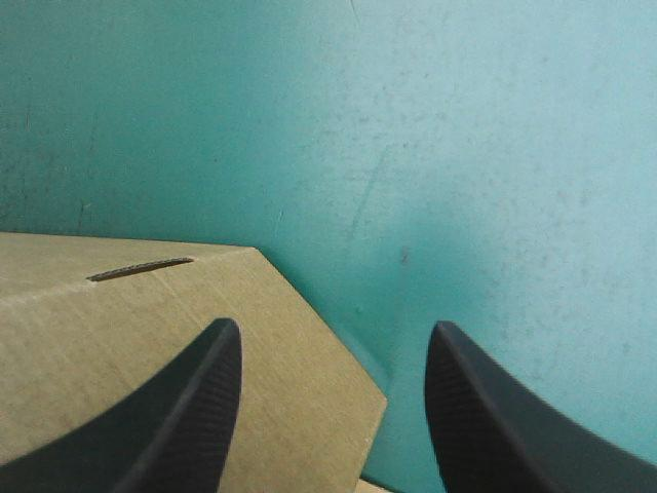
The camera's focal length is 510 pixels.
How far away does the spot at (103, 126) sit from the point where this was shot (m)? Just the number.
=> 0.302
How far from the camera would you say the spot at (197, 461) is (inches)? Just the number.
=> 3.5
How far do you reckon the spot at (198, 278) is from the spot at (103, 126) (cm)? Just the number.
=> 15.3
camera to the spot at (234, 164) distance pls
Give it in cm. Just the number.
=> 28.5
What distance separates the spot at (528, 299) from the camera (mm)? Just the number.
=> 253
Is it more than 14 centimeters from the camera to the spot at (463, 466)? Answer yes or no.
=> no
